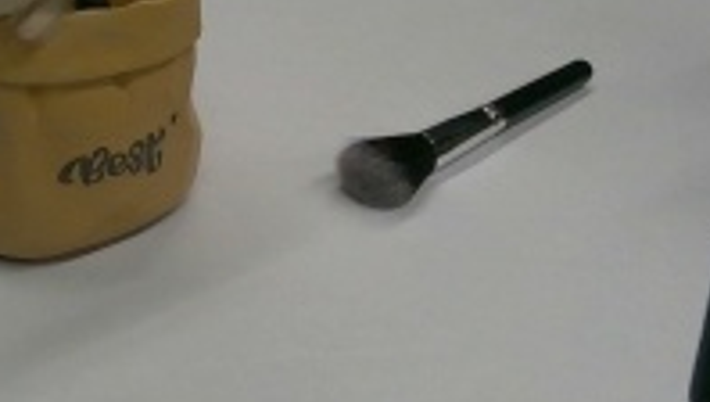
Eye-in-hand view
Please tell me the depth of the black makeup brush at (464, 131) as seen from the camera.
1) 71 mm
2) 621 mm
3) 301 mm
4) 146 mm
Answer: 3
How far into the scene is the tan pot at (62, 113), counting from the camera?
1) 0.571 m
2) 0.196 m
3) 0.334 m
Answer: 2
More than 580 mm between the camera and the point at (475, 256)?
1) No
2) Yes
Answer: 1
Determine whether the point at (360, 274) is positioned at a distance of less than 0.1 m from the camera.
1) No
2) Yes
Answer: 1
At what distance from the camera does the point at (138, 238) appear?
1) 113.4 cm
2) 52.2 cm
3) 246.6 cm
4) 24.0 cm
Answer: 4
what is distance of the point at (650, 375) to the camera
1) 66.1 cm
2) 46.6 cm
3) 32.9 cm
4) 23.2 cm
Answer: 4
